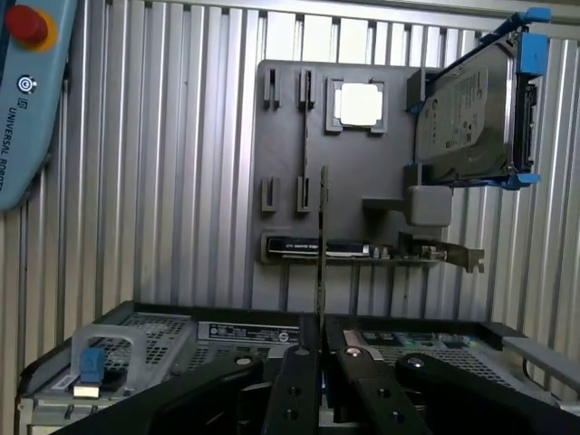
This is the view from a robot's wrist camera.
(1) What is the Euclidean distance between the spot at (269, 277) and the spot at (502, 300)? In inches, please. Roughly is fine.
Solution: 11
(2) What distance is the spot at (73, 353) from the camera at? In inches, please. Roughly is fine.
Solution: 10
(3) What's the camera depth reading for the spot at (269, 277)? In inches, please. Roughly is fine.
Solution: 15
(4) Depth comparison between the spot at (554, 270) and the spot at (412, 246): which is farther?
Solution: spot at (554, 270)
